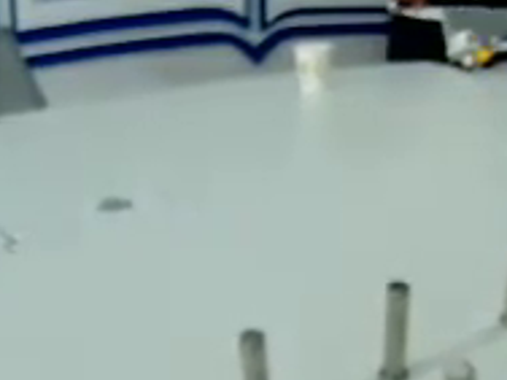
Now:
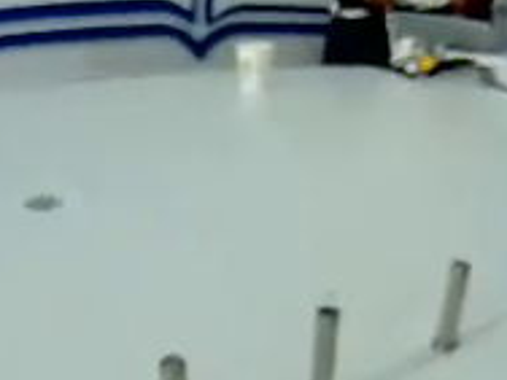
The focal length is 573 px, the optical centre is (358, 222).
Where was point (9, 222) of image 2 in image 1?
[79, 225]
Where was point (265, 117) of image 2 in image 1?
[327, 115]
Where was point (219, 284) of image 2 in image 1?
[291, 272]
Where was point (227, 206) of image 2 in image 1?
[295, 200]
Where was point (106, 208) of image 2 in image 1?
[176, 207]
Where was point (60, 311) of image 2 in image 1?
[136, 303]
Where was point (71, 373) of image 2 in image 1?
[149, 359]
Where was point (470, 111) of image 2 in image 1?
out of view
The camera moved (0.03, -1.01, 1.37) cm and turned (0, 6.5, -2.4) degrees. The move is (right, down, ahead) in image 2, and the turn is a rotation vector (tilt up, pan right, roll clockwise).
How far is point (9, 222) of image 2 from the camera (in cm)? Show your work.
Same point in image 1: (79, 225)
Lens distortion: too large to triangulate
Depth ≈ 43.9 cm
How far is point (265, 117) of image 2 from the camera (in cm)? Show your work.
Same point in image 1: (327, 115)
Lens distortion: small
With the camera's turn undone = (327, 115) rotated by (0, -6.5, 2.4) degrees = (266, 111)
Shift in y = 111 - 117 = -6 px, too small to triangulate
Depth ≈ 83.3 cm
